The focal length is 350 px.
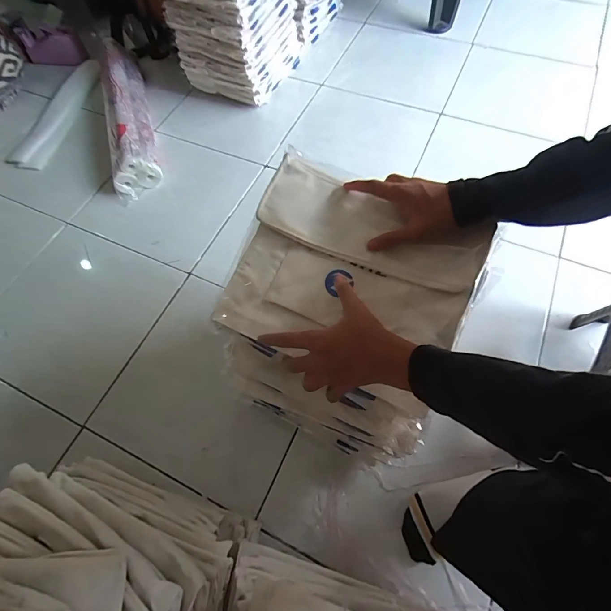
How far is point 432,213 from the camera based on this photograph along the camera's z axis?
397 mm

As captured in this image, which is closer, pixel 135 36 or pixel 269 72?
pixel 269 72

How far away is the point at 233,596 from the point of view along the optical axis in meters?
0.469

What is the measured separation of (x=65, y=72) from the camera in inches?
51.10

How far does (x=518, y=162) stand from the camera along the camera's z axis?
1108mm

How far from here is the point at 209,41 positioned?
3.206 ft

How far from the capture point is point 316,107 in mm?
1120

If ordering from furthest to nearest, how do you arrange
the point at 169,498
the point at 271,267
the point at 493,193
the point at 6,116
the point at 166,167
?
1. the point at 6,116
2. the point at 166,167
3. the point at 169,498
4. the point at 271,267
5. the point at 493,193

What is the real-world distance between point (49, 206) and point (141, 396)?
2.172ft

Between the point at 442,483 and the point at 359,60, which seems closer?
the point at 442,483

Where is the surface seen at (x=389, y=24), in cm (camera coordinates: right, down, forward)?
(31.1, -103.5, 130.9)

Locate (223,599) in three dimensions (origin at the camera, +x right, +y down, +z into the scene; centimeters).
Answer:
(-11.3, 40.5, 47.7)

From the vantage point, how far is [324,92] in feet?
3.757

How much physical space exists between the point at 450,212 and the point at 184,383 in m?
0.614

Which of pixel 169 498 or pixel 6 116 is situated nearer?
pixel 169 498

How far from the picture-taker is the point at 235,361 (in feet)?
1.727

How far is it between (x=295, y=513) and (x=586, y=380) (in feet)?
1.794

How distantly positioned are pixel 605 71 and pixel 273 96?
1396mm

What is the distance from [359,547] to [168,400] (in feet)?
1.501

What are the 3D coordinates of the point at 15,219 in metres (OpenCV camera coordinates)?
(-0.832, -0.245, 1.003)

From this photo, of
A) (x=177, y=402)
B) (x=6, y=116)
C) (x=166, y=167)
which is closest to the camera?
(x=177, y=402)

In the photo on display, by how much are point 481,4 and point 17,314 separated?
5.802 feet

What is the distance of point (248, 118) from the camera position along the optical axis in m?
1.103
